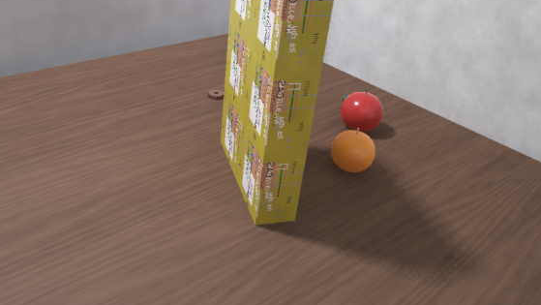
[request] need distance the box at pixel [272, 76] to point [351, 150]
Use inches. A rough figure will do.
[reply] 10in.
[request] From where the camera stands, is point [319, 235] or the box at pixel [272, 76] closer?
[reply] The box at pixel [272, 76].
[request] how far away is point [286, 217] from the camera in this shot
Use inches. A rough figure will do.
[reply] 25in.
[request] In this picture, how far from the camera is point [520, 62]? Use inches. A rough figure will do.
[reply] 46in.
